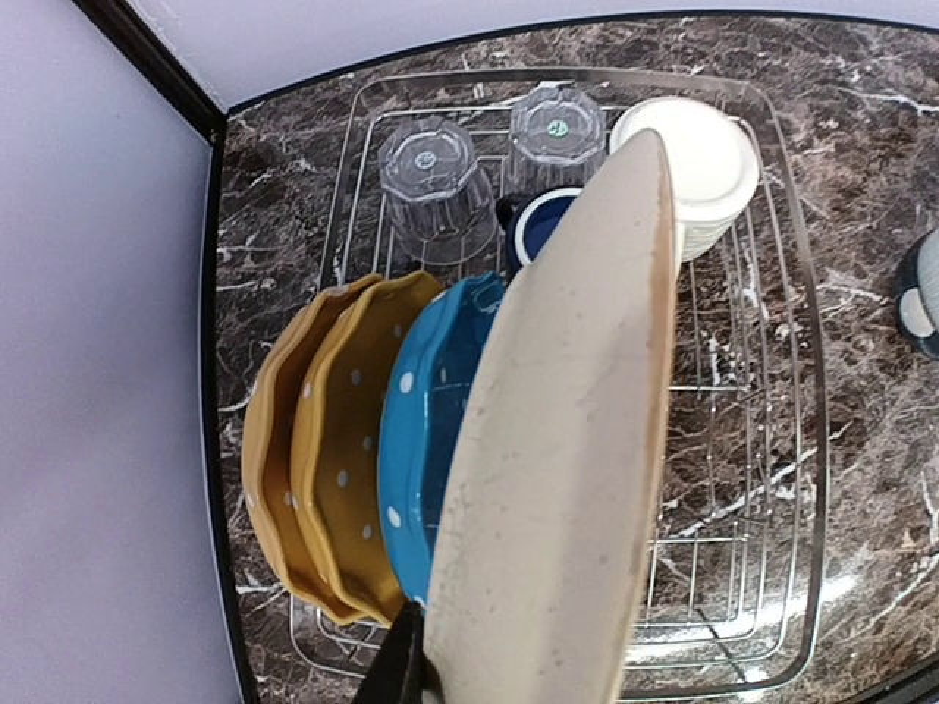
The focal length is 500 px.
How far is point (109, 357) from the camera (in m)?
0.356
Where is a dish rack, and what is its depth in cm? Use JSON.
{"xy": [728, 615], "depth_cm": 31.0}
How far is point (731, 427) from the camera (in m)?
0.345
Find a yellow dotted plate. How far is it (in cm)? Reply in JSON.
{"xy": [354, 343], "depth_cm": 23.2}
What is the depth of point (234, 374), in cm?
42.3
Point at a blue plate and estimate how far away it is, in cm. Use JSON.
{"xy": [437, 358], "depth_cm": 19.3}
